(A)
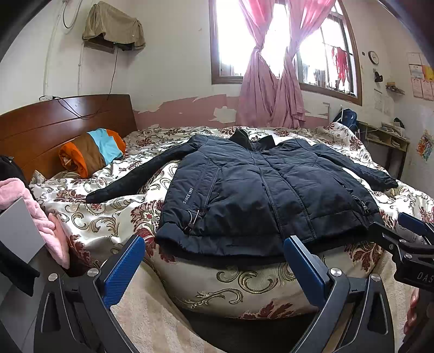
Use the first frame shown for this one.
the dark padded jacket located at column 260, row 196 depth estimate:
27.4 cm.
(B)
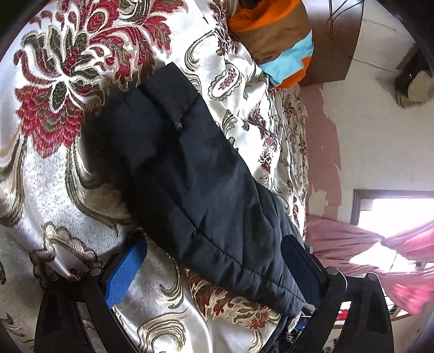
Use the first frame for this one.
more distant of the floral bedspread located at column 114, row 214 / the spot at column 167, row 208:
The floral bedspread located at column 114, row 214.
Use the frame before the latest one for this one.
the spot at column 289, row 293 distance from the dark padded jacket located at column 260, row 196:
17.3 cm.
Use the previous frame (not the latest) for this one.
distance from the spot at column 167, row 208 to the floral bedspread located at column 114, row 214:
18.9 cm.
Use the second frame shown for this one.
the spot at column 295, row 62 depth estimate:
39.9 cm.
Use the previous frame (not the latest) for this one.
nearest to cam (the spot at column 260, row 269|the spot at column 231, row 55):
The spot at column 260, row 269.
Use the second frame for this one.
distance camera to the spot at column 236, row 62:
22.0 cm.
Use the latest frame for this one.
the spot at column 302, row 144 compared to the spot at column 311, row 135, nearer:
The spot at column 302, row 144.
